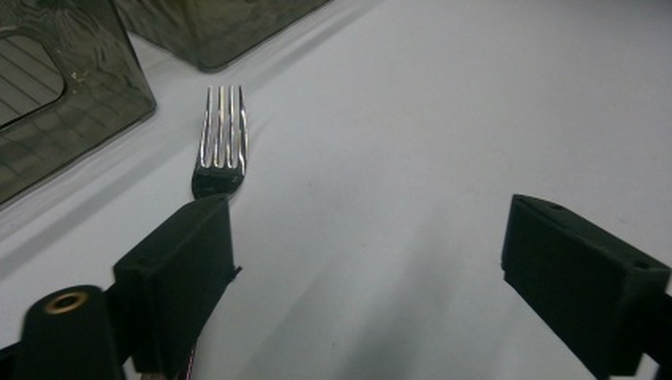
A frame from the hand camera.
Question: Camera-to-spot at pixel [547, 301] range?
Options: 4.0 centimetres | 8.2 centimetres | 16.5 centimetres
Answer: 8.2 centimetres

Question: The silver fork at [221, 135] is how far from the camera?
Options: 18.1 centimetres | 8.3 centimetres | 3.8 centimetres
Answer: 18.1 centimetres

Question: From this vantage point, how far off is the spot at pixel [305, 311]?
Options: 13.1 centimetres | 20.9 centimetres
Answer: 13.1 centimetres

